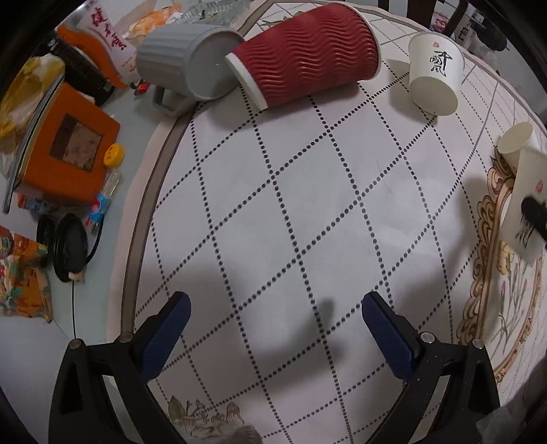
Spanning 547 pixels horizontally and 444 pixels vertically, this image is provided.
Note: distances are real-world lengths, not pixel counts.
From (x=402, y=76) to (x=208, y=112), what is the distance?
21.9 cm

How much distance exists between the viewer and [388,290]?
0.442 ft

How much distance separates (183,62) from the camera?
111mm

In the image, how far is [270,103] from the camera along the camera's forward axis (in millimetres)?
143

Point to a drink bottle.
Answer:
(102, 44)

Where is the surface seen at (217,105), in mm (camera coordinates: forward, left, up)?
(174, 56, 123)

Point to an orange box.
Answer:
[68,147]

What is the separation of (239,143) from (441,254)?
0.634ft

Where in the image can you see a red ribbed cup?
(304, 54)

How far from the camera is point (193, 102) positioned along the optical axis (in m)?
0.164

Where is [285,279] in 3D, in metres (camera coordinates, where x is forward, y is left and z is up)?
(0.146, -0.008, -0.034)

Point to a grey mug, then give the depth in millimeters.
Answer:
[184,65], 113 millimeters

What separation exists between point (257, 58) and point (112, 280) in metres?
0.240

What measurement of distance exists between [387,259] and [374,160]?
0.256 feet

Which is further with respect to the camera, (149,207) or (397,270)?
(149,207)

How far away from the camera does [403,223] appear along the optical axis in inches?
5.49

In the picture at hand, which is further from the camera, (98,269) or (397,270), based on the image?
(98,269)

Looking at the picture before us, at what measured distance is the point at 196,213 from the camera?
0.161 m

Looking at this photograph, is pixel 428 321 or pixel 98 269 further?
pixel 98 269

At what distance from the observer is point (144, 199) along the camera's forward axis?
0.170 metres

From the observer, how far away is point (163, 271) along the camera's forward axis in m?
0.159
